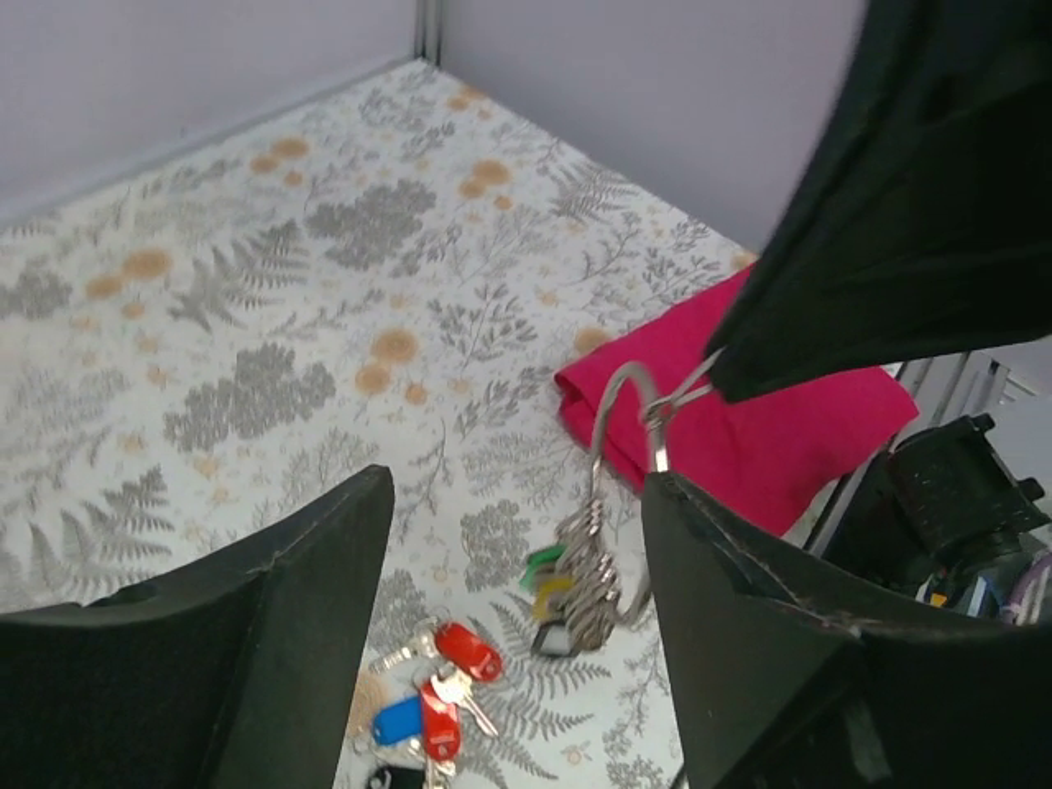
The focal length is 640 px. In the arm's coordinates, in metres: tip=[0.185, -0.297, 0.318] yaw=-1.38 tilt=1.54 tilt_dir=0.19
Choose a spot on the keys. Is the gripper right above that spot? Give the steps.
Keys: at (436, 699)
Spot straight below the gripper: (438, 737)
Error right in the image ≈ -0.004 m
Error up in the image ≈ 0.021 m
Image right, in the arm's axes = (cos(yaw), sin(yaw)) = (cos(-1.38), sin(-1.38)) = (0.190, -0.982)
Image up, in the arm's axes = (-sin(yaw), cos(yaw)) = (0.982, 0.190)
Move = error right × image right + error up × image up = -0.004 × (0.190, -0.982) + 0.021 × (0.982, 0.190) = (0.020, 0.008) m
New position = tip + move = (0.185, -0.297) + (0.020, 0.008) = (0.205, -0.289) m
Distance to move = √(0.020² + 0.008²) = 0.022 m
Lined up (within 0.02 m)? 0.022 ≥ 0.02, so no
